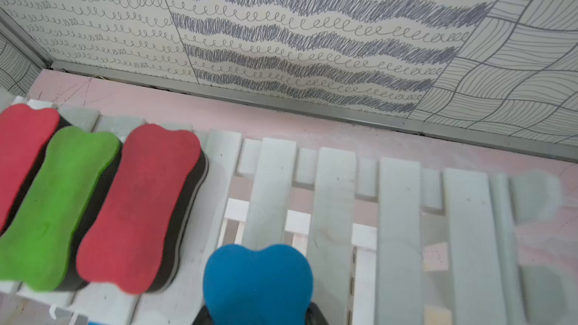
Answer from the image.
Say the depth of the red eraser at pixel (129, 247). Reply in plain English.
From where the picture was taken, the red eraser at pixel (129, 247) is about 10.7 centimetres away.
Estimate the distance between the camera and the green eraser at pixel (33, 251). Reply in plain English.
The green eraser at pixel (33, 251) has a depth from the camera of 10.7 centimetres.
Is the breadth of the red eraser at pixel (129, 247) smaller than 6.3 centimetres?
yes
How far is the red eraser at pixel (129, 247) to the green eraser at pixel (33, 251)? Reply in plain English.
The straight-line distance between the red eraser at pixel (129, 247) and the green eraser at pixel (33, 251) is 4.1 centimetres.
